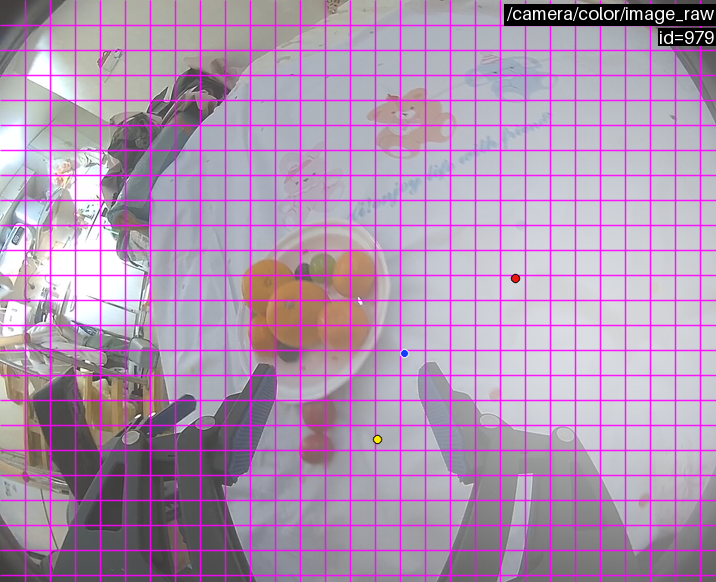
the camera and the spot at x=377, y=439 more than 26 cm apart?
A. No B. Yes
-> A.
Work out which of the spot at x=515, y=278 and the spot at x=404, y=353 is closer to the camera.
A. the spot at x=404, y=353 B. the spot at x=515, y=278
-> B.
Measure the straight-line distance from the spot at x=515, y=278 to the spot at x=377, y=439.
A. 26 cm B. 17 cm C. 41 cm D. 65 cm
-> B.
